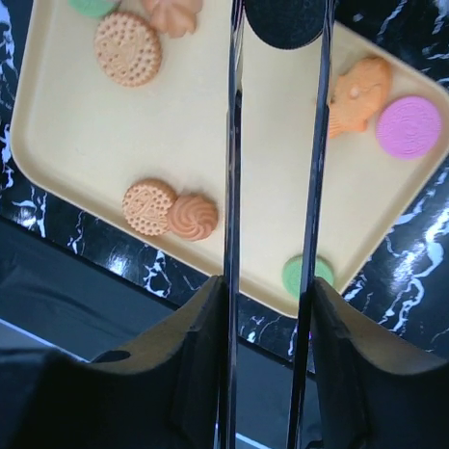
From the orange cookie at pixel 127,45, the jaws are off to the right as seen in the photo.
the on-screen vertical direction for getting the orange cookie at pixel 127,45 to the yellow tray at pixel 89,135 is down
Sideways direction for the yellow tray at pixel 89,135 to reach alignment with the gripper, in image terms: right.
